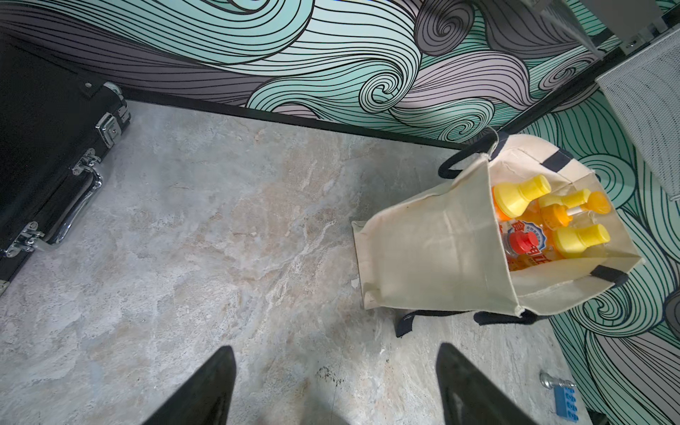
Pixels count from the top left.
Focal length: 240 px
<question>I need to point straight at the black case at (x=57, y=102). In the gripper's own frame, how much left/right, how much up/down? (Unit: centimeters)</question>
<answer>In the gripper's frame, pointing the fingers straight at the black case at (x=57, y=102) calls for a shift of 32.0 cm left and 7.5 cm up.</answer>
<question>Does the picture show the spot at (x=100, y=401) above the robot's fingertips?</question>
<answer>No.</answer>
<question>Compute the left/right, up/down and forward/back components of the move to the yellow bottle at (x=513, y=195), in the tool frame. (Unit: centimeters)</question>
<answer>In the end effector's own frame, reaching the yellow bottle at (x=513, y=195) takes a move of 26.5 cm right, 4.4 cm down and 26.5 cm forward.</answer>
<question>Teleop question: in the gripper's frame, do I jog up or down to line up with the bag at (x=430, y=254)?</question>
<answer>For pointing at the bag at (x=430, y=254), the required vertical shift in the end effector's frame is down.</answer>
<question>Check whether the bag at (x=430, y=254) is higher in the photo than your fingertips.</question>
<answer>Yes.</answer>
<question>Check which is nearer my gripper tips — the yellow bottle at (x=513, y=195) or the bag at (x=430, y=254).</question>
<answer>Given the yellow bottle at (x=513, y=195) and the bag at (x=430, y=254), the closer one to the gripper is the bag.</answer>
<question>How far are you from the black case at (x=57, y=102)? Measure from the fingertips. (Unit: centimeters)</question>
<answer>The straight-line distance between the gripper tips and the black case at (x=57, y=102) is 40.7 cm.</answer>
